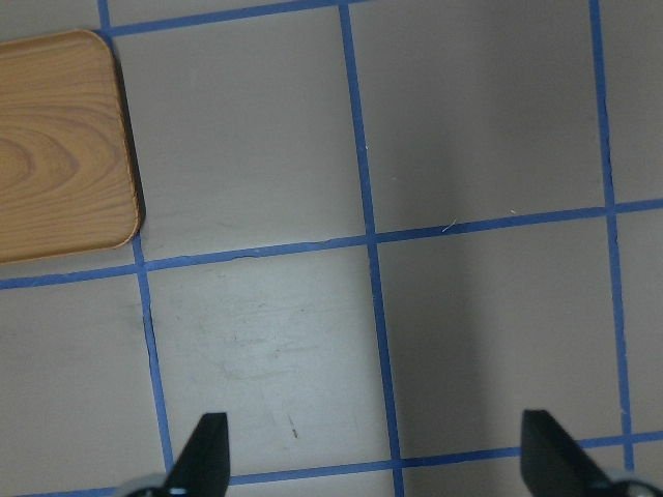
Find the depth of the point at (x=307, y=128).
484mm
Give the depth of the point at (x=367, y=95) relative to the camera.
480mm
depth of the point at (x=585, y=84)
472mm
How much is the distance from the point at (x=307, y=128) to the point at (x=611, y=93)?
304mm
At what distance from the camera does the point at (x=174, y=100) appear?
486mm
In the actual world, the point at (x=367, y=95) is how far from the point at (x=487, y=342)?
280mm
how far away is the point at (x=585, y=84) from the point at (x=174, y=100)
411mm
